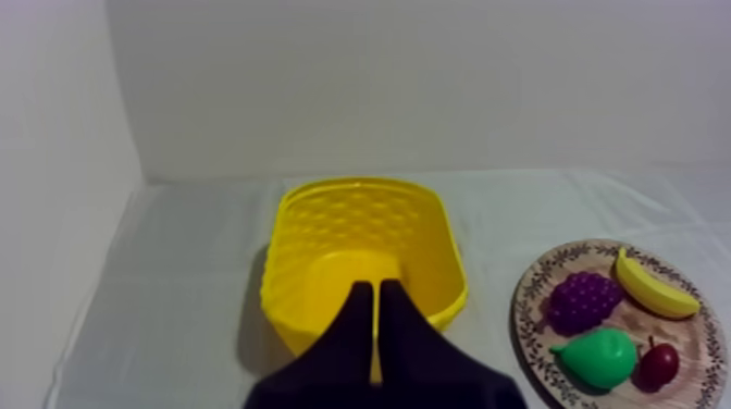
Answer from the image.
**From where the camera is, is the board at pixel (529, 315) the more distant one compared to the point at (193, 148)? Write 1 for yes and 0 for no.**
0

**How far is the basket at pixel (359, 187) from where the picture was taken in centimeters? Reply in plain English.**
Relative to the camera, the basket at pixel (359, 187) sits at a depth of 52.6 centimeters.

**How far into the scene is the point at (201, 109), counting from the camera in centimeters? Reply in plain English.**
Relative to the camera, the point at (201, 109) sits at a depth of 64.1 centimeters.

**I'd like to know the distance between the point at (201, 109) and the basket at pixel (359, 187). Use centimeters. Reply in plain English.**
In the real scene, the point at (201, 109) and the basket at pixel (359, 187) are separated by 31.6 centimeters, point to point.

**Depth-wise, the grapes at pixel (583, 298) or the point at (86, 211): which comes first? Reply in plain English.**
Looking at the grapes at pixel (583, 298) and the point at (86, 211), the camera sits closer to the grapes at pixel (583, 298).

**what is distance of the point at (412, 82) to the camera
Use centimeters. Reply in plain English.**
In camera coordinates, the point at (412, 82) has a depth of 64.8 centimeters.

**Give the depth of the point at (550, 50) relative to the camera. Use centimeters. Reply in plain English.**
The point at (550, 50) is at a depth of 62.6 centimeters.

